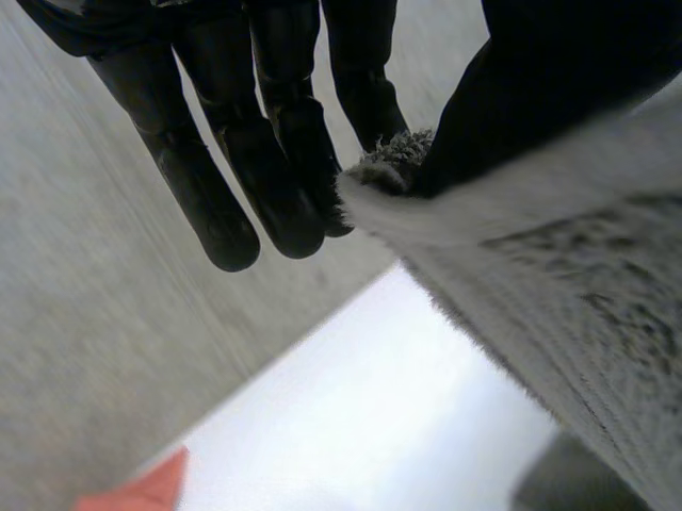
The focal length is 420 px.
**Question:** How long would a straight line from the surface at column 399, row 300 to the surface at column 11, row 199 be? Tell me briefly.
**Answer:** Somewhere around 57.1 centimeters.

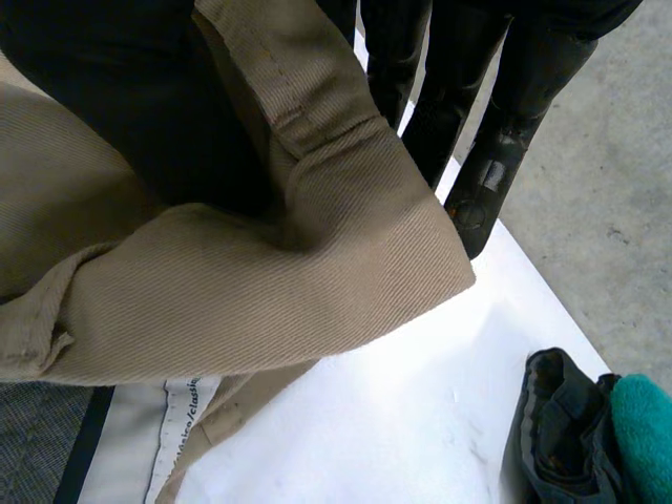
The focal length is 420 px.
**Question:** How long would a straight line from the surface at column 298, row 26 to the surface at column 440, row 332 be? Tell me briefly.
**Answer:** Somewhere around 27.6 centimeters.

